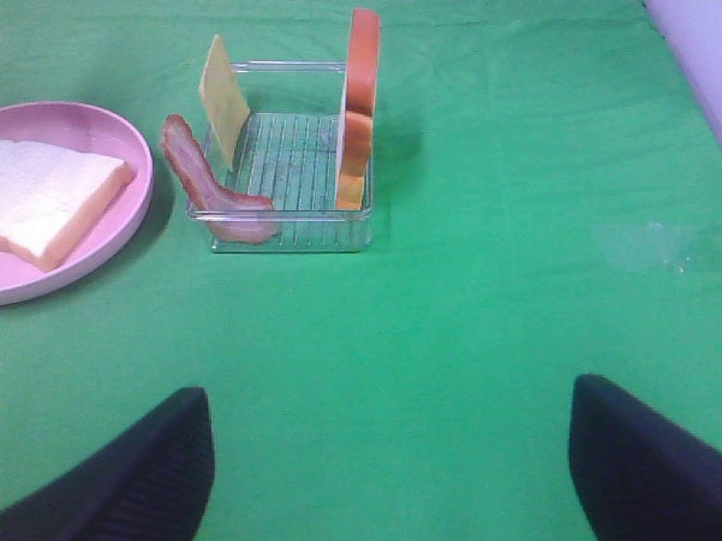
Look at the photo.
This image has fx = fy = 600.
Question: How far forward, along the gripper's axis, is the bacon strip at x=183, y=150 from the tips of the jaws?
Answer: About 32.5 cm.

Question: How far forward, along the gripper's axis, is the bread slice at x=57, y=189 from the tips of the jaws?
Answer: About 35.6 cm.

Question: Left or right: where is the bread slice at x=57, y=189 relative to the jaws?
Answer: Left.

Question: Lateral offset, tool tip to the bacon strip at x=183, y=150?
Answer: 13.4 cm to the left.

